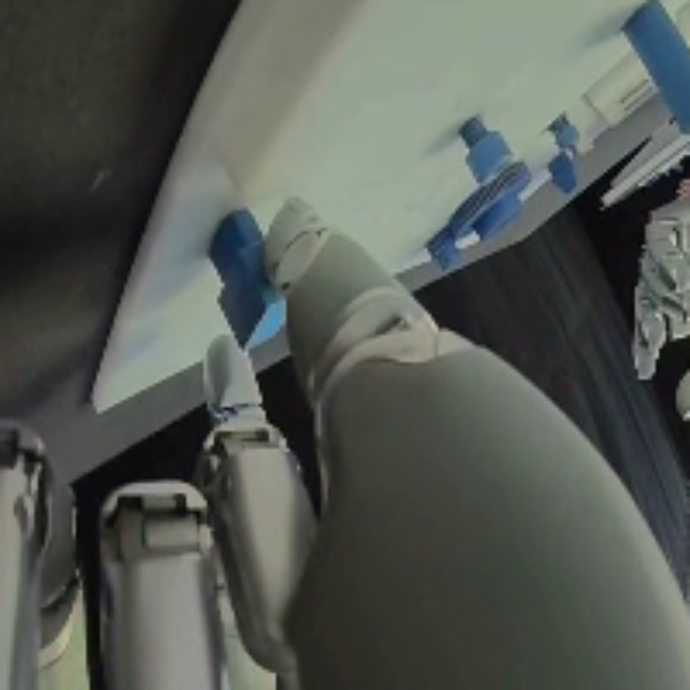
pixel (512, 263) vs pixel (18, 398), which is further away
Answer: Pixel (512, 263)
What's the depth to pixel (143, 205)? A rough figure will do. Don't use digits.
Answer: Four inches
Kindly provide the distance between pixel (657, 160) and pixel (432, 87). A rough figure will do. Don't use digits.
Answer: Sixty-seven inches
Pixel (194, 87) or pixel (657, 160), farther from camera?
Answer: Pixel (657, 160)
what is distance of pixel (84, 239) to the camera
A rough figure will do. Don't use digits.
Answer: Four inches
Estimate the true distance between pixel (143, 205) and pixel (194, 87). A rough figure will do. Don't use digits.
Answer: One inch
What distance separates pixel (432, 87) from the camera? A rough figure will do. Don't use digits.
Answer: Four inches
